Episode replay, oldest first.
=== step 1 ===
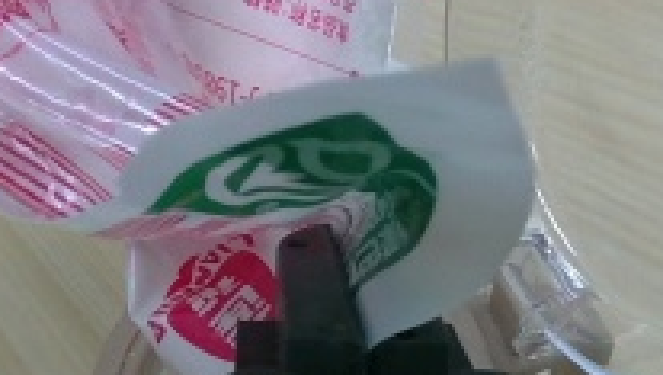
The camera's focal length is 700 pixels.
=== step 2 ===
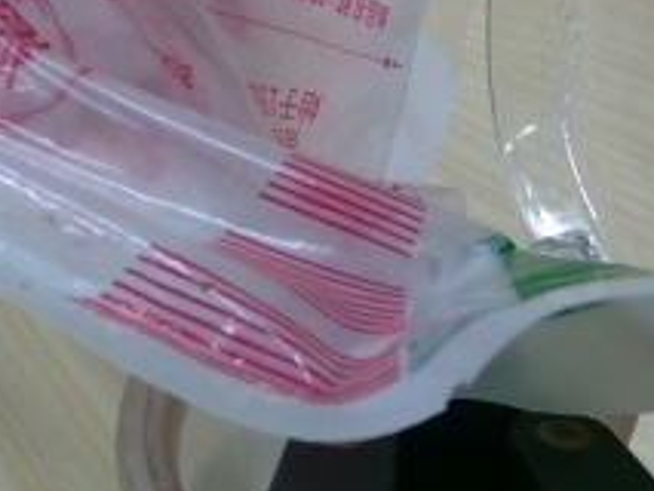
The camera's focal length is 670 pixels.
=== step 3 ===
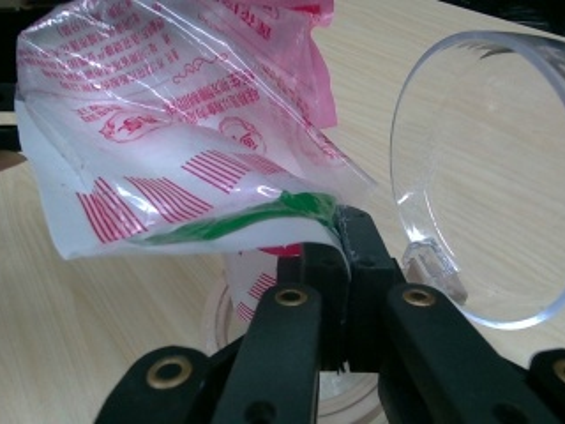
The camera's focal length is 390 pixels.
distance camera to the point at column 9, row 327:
264 millimeters
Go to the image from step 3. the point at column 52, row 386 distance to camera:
235 millimeters
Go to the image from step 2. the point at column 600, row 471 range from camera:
66 millimeters
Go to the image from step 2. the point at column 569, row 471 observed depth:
66 millimeters
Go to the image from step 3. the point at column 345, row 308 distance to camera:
81 millimeters
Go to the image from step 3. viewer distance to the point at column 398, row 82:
390 millimeters
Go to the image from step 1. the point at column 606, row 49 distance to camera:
324 millimeters
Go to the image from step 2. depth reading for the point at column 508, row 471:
74 millimeters
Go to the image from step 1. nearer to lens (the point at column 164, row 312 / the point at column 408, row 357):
The point at column 408, row 357
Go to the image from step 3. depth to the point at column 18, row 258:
302 millimeters
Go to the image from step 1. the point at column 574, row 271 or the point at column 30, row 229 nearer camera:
The point at column 574, row 271
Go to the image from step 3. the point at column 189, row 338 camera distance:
243 millimeters
